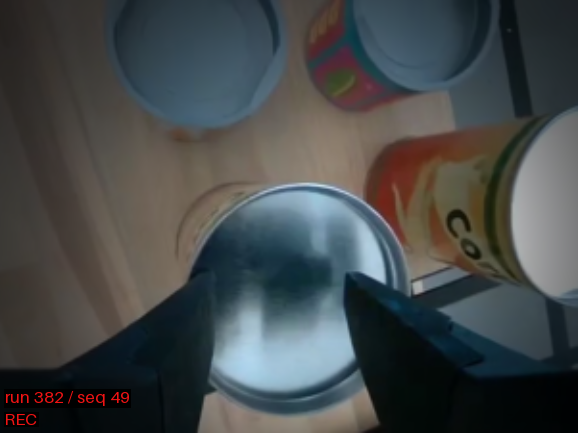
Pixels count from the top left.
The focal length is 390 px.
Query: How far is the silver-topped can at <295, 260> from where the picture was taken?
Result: around 11.5 cm
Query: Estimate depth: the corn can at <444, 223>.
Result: around 16.1 cm
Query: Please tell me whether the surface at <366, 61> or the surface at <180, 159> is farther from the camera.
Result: the surface at <180, 159>
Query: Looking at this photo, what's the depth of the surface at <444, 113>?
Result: around 23.3 cm
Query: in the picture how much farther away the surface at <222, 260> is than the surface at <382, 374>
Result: around 2.7 cm
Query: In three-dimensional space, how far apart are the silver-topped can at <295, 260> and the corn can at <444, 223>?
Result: around 7.6 cm
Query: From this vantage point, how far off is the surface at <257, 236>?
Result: around 11.4 cm
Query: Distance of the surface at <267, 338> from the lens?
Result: around 11.4 cm
